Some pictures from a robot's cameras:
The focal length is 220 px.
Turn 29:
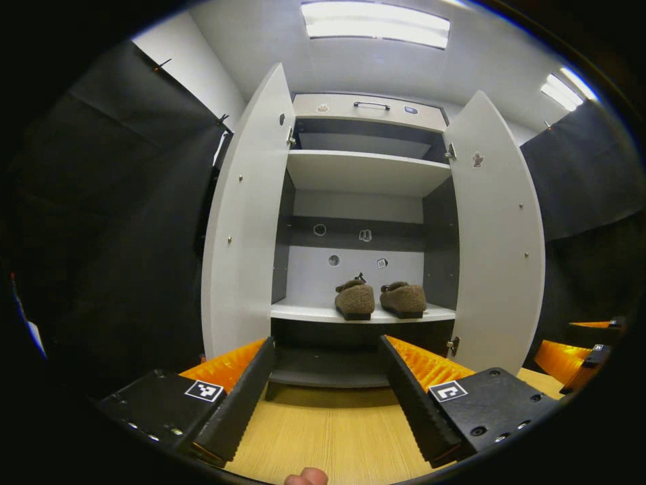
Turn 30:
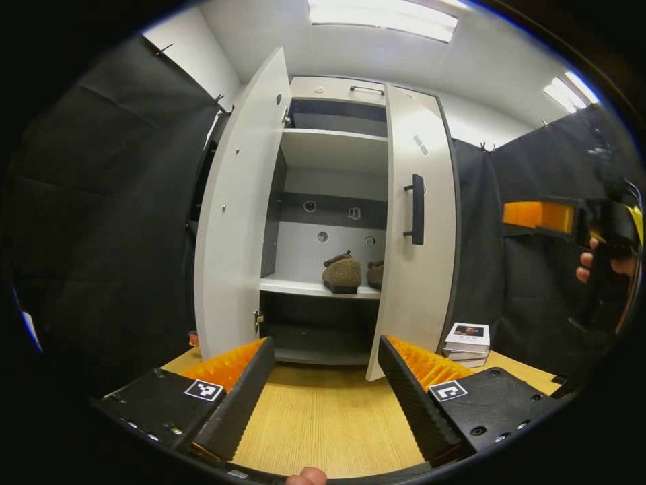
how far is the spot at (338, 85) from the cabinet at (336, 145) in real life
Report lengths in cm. 24.8 centimeters
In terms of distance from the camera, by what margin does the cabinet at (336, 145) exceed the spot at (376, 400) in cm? 17.3 centimeters
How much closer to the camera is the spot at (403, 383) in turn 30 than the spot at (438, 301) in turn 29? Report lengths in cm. 46.7 centimeters
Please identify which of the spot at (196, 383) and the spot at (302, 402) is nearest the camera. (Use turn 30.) the spot at (196, 383)
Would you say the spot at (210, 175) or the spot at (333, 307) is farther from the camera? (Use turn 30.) the spot at (333, 307)
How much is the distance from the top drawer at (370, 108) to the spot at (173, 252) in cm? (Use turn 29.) 91.4 centimeters
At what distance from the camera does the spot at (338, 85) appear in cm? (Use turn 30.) 49.4 centimeters
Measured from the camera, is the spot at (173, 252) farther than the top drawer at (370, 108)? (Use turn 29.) yes
